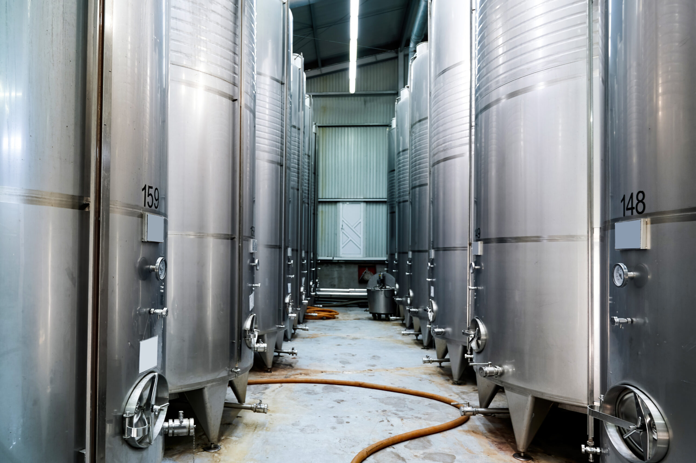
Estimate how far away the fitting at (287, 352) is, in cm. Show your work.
Edges: (274, 351), (297, 351)
Real size ≈ 35.2 cm
Size in the image = 297 − 274 = 23 px
Focal length ≈ 460 px
Depth = focal length × real size / size in the image = 460 × 35.2 / 23 = 704.0 cm
